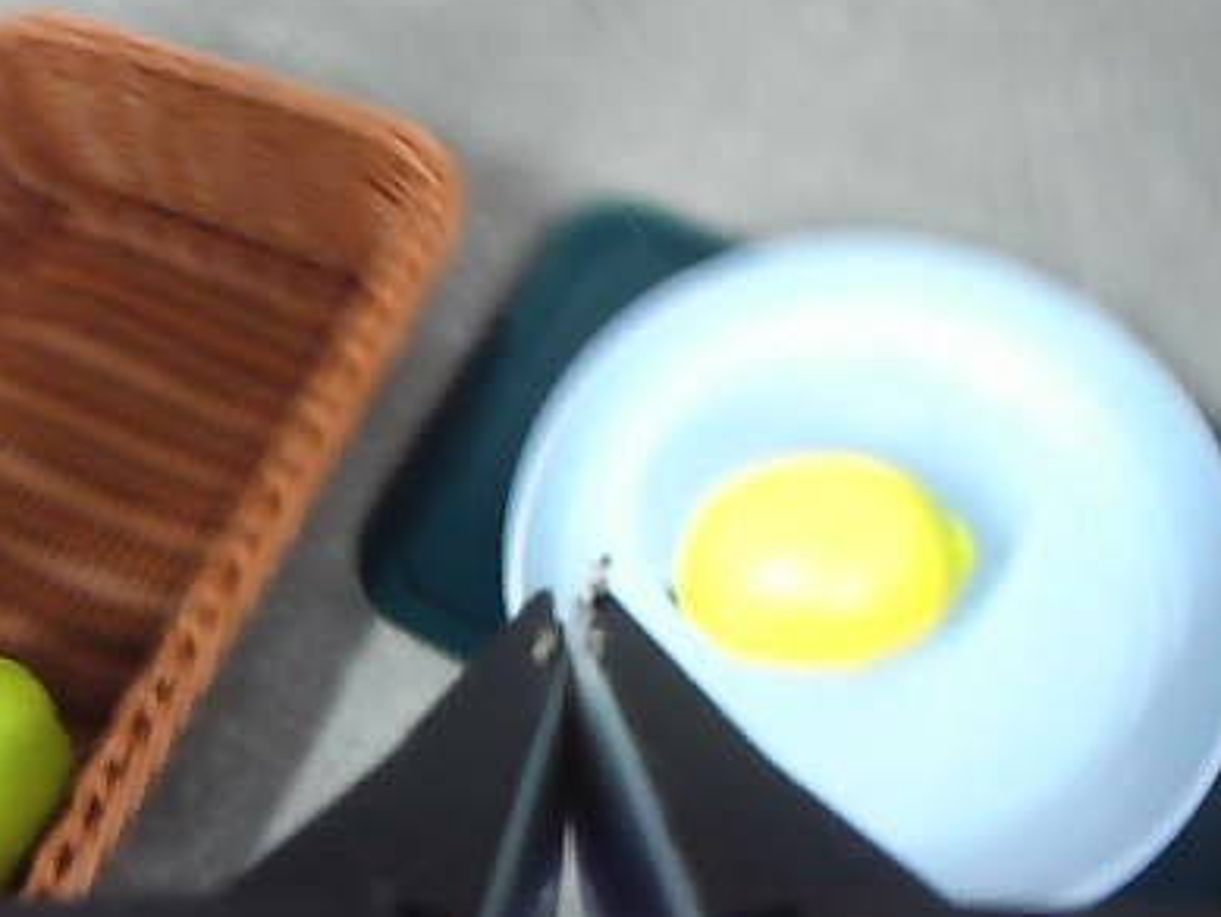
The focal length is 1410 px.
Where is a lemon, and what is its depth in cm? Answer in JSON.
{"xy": [820, 560], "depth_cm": 34.9}
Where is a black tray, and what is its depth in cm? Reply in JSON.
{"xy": [431, 554], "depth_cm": 39.0}
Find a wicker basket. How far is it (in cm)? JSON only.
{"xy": [39, 403], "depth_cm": 42.3}
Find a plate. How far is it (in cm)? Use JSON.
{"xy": [1024, 752], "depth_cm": 34.9}
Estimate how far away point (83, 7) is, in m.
0.529
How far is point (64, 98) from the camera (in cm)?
42.6
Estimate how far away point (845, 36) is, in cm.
48.7
